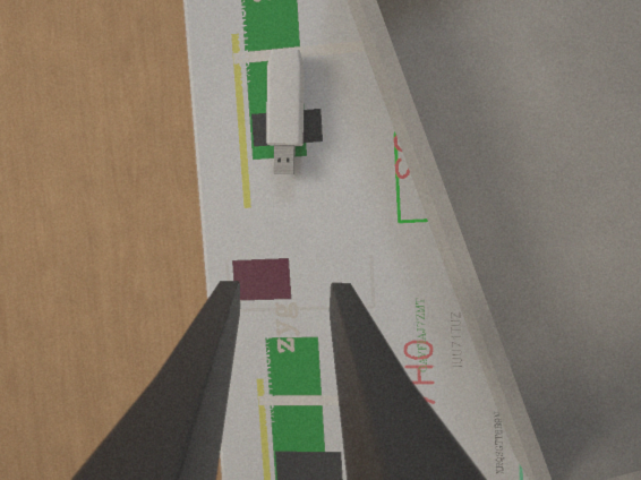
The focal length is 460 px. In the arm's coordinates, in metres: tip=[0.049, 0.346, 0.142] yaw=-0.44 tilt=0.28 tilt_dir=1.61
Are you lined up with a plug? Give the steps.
Plug: at (284, 106)
Where the gripper would land: (306, 253)
Error right in the image ~ -0.008 m
Error up in the image ~ 0.060 m
Image right, in the arm's axes = (cos(yaw), sin(yaw)) = (cos(-0.44), sin(-0.44)) = (0.905, -0.426)
Image up, in the arm's axes = (-sin(yaw), cos(yaw)) = (0.426, 0.905)
Move = error right * image right + error up * image up = -0.008 * (0.905, -0.426) + 0.060 * (0.426, 0.905) = (0.018, 0.058) m
Goal = tip + move = (0.049, 0.346) + (0.018, 0.058) = (0.067, 0.404) m
Length of the move = sqrt(0.018**2 + 0.058**2) = 0.061 m
Lined up (within 0.02 m)? 0.061 >= 0.02, so no
